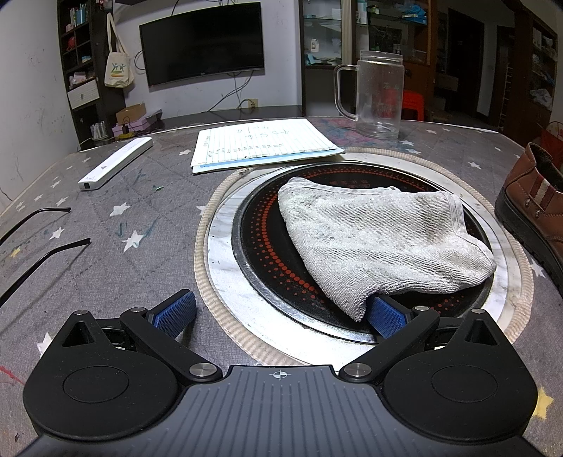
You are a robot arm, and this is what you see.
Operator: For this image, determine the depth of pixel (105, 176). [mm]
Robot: 291 mm
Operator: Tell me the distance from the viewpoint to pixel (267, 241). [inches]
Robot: 7.9 in
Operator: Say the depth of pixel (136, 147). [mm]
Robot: 348 mm
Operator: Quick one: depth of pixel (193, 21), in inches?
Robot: 58.5 in
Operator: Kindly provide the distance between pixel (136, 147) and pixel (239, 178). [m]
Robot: 0.204 m
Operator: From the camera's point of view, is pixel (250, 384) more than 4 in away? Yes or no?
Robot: no
